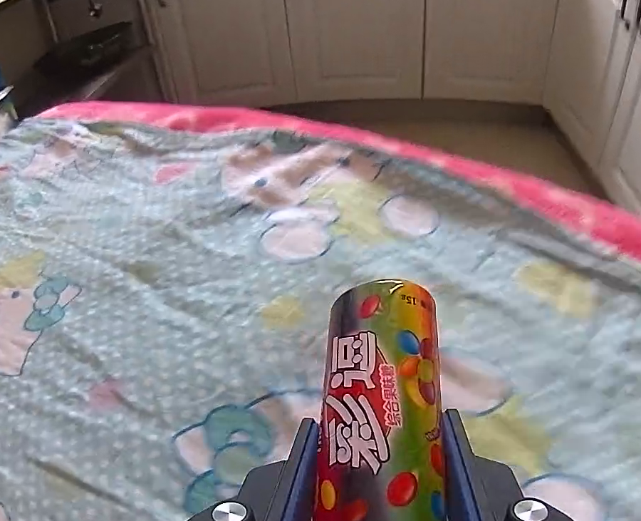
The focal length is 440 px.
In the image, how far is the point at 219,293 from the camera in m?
0.18

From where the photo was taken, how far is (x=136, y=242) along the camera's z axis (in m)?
0.21

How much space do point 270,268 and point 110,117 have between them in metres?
0.27

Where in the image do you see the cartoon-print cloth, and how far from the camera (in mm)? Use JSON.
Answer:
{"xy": [90, 272], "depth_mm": 206}

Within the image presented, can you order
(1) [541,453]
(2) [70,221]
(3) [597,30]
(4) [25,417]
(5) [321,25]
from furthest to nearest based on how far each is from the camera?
(5) [321,25] → (3) [597,30] → (2) [70,221] → (4) [25,417] → (1) [541,453]

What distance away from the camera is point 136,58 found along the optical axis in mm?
1150

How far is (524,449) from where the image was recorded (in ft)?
0.41

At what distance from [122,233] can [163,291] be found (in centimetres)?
5.9

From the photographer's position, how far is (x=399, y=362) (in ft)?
0.36

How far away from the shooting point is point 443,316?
166 mm

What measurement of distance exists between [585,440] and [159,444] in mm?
150

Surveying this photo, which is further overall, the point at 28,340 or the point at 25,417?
the point at 28,340

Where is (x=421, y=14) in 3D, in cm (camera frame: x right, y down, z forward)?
(27.6, -75.3, 115.3)

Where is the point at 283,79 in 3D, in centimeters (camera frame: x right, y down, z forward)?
(-13.0, -59.2, 134.7)

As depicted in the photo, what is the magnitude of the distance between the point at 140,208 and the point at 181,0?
1243 millimetres

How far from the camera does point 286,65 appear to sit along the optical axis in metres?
1.31

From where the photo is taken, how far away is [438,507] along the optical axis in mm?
88

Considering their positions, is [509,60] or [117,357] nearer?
[117,357]
